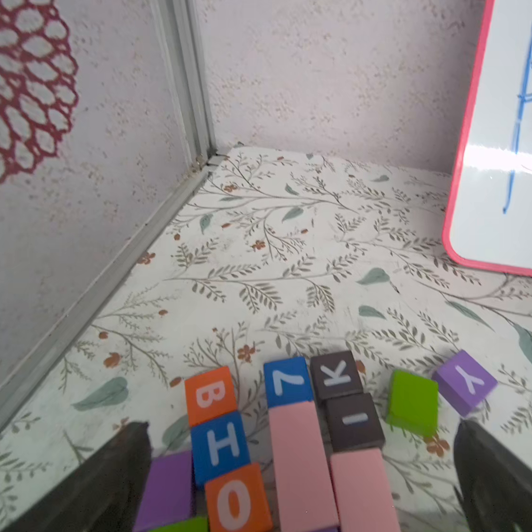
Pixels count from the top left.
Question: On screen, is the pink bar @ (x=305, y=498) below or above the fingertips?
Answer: below

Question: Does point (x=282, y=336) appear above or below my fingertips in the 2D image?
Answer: above

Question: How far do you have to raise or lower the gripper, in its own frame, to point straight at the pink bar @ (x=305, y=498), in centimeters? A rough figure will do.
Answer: 9 cm down

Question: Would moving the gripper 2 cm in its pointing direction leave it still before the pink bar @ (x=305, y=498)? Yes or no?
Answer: yes

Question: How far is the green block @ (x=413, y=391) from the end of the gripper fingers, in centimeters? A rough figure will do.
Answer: 13 cm

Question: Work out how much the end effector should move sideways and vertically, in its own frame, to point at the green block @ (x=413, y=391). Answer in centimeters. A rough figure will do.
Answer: 7 cm right and 8 cm down

